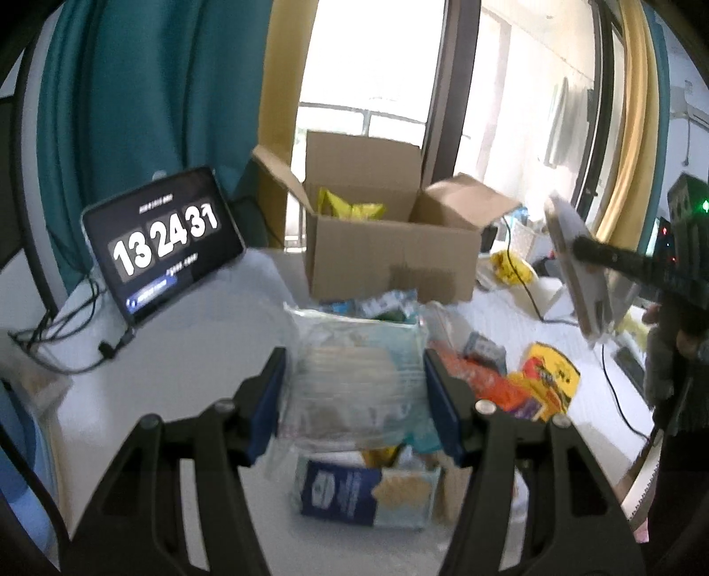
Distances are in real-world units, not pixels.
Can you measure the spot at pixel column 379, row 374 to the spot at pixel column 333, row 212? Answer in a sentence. The distance separating the spot at pixel column 379, row 374 and the spot at pixel column 333, row 212 is roughly 36.7 centimetres.
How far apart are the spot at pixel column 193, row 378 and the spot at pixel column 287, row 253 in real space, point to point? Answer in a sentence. The straight-line distance between the spot at pixel column 193, row 378 and the spot at pixel column 287, row 253 is 30.1 centimetres.
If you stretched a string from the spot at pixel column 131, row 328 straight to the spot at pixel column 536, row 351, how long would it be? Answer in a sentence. The spot at pixel column 131, row 328 and the spot at pixel column 536, row 351 sit about 56.9 centimetres from each other.
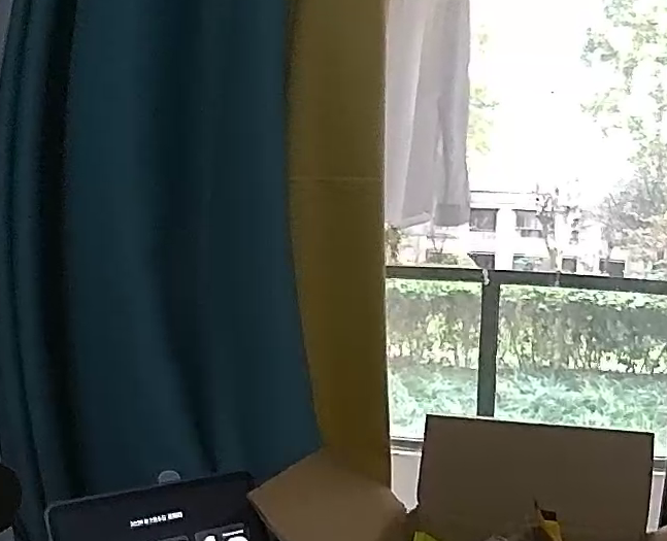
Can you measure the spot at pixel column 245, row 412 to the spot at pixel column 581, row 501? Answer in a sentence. The distance separating the spot at pixel column 245, row 412 and the spot at pixel column 581, row 501 is roughly 36.4 centimetres.
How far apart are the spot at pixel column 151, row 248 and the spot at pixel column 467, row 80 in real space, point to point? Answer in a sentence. The straight-line distance between the spot at pixel column 151, row 248 and the spot at pixel column 467, row 80 is 83.8 centimetres.
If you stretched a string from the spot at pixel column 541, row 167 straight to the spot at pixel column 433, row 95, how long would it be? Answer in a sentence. The spot at pixel column 541, row 167 and the spot at pixel column 433, row 95 sit about 26.9 centimetres from each other.
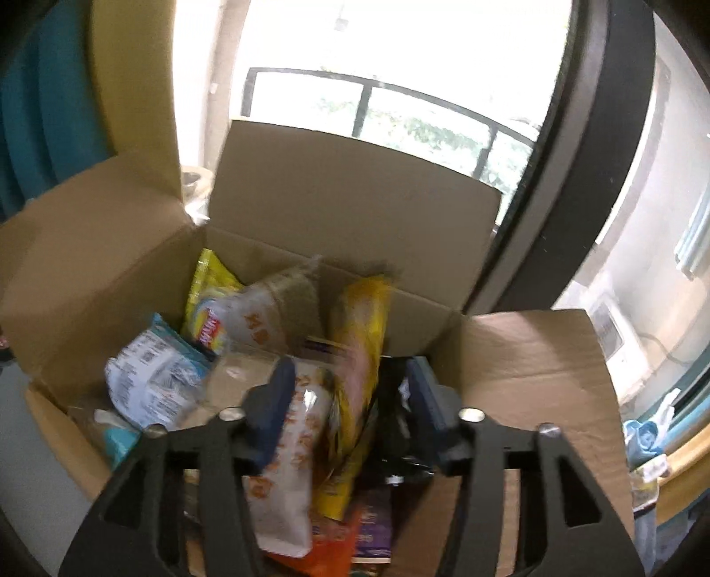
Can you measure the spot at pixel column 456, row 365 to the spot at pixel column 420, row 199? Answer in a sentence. The distance separating the spot at pixel column 456, row 365 and the spot at pixel column 420, row 199 is roughly 13.3 centimetres.
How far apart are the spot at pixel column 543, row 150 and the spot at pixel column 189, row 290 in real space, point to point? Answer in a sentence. The straight-line distance between the spot at pixel column 543, row 150 and the spot at pixel column 189, row 290 is 35.6 centimetres.
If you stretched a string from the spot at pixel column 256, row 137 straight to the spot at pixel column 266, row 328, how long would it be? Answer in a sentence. The spot at pixel column 256, row 137 and the spot at pixel column 266, row 328 sit about 16.6 centimetres from each other.
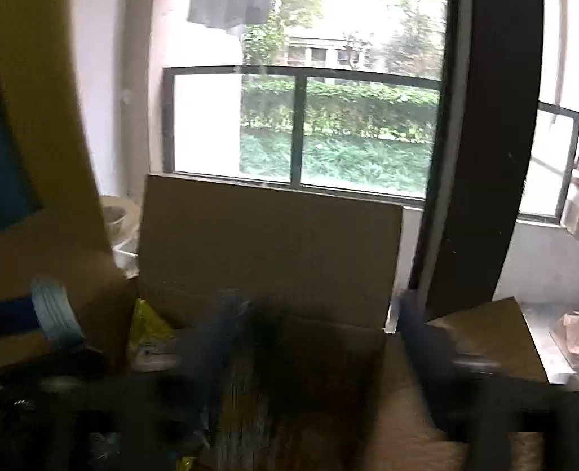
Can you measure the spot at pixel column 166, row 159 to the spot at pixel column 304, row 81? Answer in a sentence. The distance separating the spot at pixel column 166, row 159 and the spot at pixel column 304, row 81 is roughly 84.2 centimetres.
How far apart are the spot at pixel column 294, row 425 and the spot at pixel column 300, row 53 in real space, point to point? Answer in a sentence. The straight-line distance between the spot at pixel column 294, row 425 and the spot at pixel column 300, row 53 is 151.6 centimetres.
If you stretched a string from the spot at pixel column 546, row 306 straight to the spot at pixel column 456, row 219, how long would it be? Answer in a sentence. The spot at pixel column 546, row 306 and the spot at pixel column 456, row 219 sit about 191.7 centimetres from each other.
